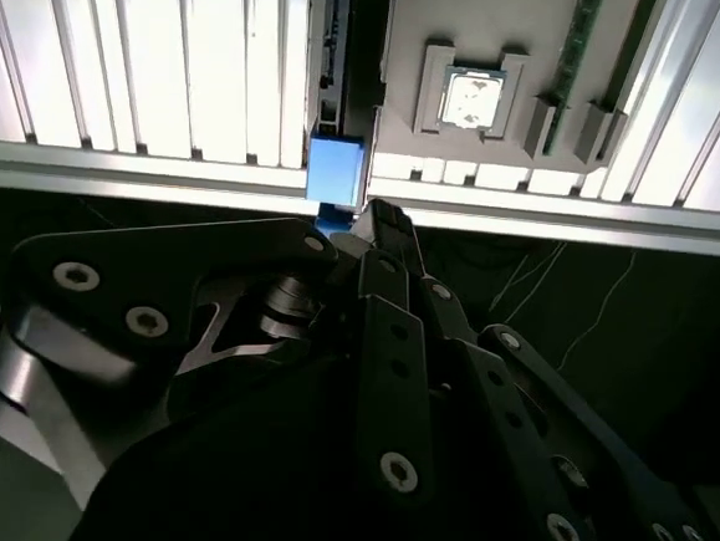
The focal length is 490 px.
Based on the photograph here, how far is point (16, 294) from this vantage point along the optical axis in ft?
0.223

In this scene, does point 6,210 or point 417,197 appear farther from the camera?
point 6,210

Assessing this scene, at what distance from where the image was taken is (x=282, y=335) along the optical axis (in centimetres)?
11.1

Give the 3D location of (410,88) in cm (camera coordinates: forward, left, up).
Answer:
(31.6, -3.3, 11.7)

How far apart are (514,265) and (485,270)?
0.267ft

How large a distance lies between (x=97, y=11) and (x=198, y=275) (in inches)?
11.80

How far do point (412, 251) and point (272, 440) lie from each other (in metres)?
0.088

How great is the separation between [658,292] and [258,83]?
1.508 meters

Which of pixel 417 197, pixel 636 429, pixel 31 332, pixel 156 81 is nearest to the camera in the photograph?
pixel 31 332

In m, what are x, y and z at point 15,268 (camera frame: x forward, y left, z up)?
(0.070, 0.050, 0.000)

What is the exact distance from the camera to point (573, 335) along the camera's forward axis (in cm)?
155.7

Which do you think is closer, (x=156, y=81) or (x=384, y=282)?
(x=384, y=282)

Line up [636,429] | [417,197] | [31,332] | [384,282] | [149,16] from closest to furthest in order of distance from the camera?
[31,332], [384,282], [149,16], [417,197], [636,429]

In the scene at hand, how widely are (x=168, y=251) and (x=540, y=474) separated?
0.073 m

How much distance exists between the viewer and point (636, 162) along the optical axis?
355mm

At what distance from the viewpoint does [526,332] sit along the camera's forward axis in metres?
1.543

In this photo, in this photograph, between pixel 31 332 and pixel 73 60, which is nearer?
pixel 31 332

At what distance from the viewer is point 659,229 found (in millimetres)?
387

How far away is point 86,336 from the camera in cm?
6.7

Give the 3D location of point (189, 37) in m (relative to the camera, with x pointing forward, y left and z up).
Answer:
(0.309, 0.109, 0.149)

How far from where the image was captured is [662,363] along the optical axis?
163.8cm

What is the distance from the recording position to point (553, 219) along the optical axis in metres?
0.382

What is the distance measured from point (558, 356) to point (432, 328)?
1.637 metres
